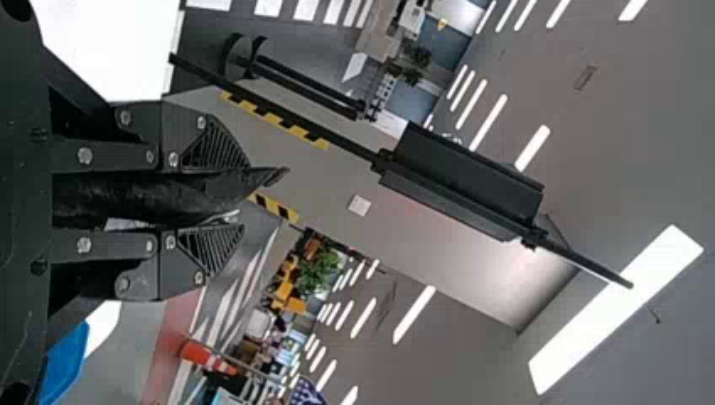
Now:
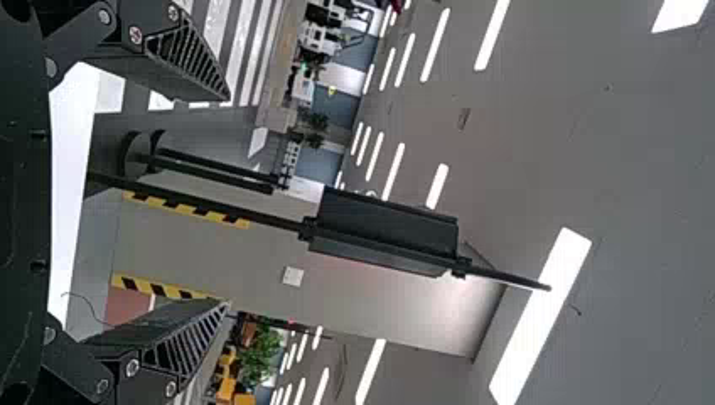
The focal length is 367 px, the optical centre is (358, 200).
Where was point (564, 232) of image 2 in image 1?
[670, 230]
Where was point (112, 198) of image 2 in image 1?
[211, 95]
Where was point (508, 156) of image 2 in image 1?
[628, 130]
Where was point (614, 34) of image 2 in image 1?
out of view
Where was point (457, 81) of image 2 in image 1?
[591, 32]
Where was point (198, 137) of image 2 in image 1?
[297, 51]
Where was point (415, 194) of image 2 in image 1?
[505, 152]
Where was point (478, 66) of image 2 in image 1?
[624, 16]
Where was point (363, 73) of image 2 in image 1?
[481, 9]
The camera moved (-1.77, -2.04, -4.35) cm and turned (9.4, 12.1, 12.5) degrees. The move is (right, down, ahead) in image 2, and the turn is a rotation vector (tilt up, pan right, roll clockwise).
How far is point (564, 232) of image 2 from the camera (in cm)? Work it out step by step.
In image 1: (670, 230)
Lens distortion: small
With the camera's turn undone = (670, 230) rotated by (-9.4, -12.1, -12.5) degrees = (564, 231)
Disparity in y = 231 − 232 = -1 px, too small to triangulate
Estimated depth ≈ 225.6 cm
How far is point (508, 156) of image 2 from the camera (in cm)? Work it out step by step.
In image 1: (628, 130)
Lens distortion: small
With the camera's turn undone = (628, 130) rotated by (-9.4, -12.1, -12.5) degrees = (507, 154)
Disparity in y = 154 − 156 = -2 px, too small to triangulate
Estimated depth ≈ 310.3 cm
